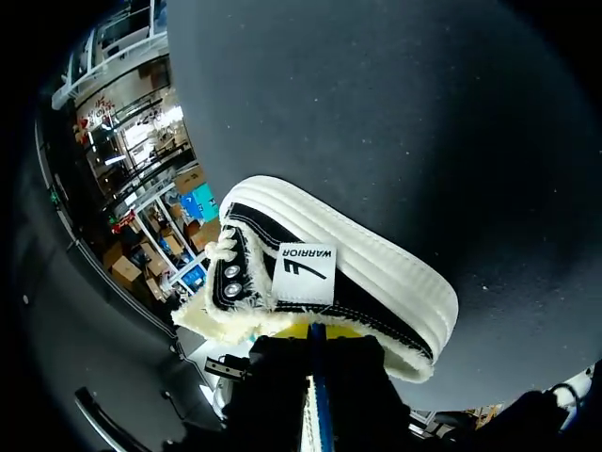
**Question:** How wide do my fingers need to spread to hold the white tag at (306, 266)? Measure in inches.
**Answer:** Around 1.3 inches across.

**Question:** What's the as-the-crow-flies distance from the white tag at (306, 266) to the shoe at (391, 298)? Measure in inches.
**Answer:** It comes to 2.0 inches.

